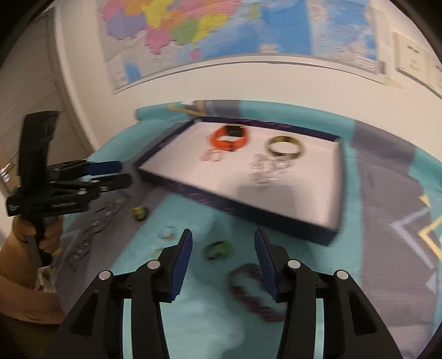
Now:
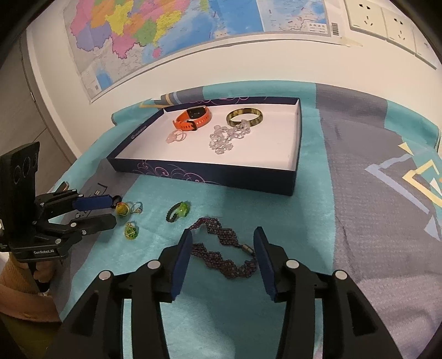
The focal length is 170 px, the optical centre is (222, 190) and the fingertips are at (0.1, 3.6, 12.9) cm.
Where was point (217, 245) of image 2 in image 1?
[257, 290]
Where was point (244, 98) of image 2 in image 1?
[284, 125]
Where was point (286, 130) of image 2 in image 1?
[325, 170]
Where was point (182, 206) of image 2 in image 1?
[225, 247]
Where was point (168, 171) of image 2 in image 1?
[206, 200]
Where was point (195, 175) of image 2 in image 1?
[236, 212]
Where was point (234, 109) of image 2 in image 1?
[274, 135]
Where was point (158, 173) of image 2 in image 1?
[193, 198]
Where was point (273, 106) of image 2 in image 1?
[313, 140]
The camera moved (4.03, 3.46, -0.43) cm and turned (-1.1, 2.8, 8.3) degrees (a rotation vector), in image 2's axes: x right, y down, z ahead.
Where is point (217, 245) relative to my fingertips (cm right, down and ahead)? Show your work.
Match in image 1: (257, 290)
Lens distortion: too large to triangulate
Estimated depth ~ 13.7 cm
Right of the camera ~ -0.4 cm
Down from the camera ~ 4.6 cm
From the fingertips = (right, down, depth) - fingertips = (-0.4, 4.6, 13.7) - (0.1, 3.6, 12.9) = (-0.5, 1.0, 0.8) cm
Between the fingers? maybe
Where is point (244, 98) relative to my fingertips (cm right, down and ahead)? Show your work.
Match in image 1: (284, 125)
Lens distortion: too large to triangulate
Estimated depth ~ 27.1 cm
Right of the camera ~ 4.0 cm
Down from the camera ~ -16.6 cm
From the fingertips = (right, down, depth) - fingertips = (4.0, -16.6, 27.1) - (0.1, 3.6, 12.9) = (3.9, -20.2, 14.2) cm
Between the fingers? no
